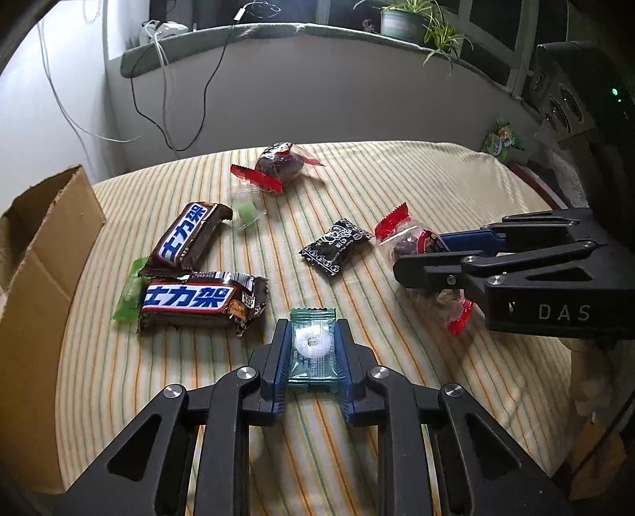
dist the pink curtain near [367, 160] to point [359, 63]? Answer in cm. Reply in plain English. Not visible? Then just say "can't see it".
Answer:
can't see it
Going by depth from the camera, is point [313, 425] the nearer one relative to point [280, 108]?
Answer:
Yep
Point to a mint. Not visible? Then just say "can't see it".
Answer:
[312, 344]
